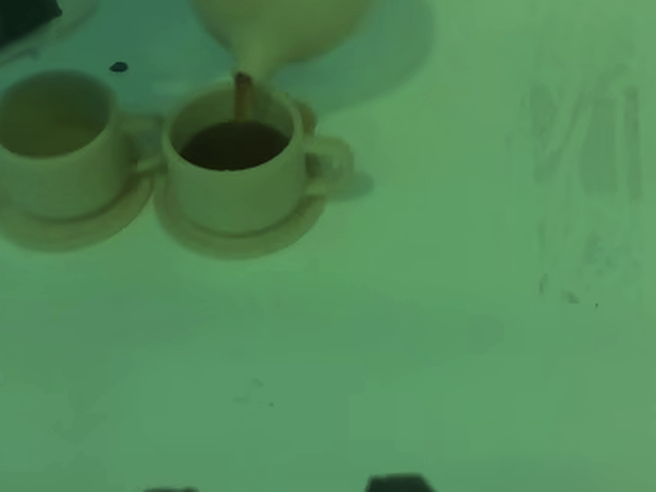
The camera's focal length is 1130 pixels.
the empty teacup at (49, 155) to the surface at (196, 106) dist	63 mm
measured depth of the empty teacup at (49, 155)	427 mm
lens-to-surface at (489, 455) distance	364 mm
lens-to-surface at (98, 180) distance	406 mm
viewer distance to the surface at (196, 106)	411 mm
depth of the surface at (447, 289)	406 mm
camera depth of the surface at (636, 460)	362 mm
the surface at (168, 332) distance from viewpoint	399 mm
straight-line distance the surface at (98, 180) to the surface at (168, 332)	61 mm
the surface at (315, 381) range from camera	384 mm
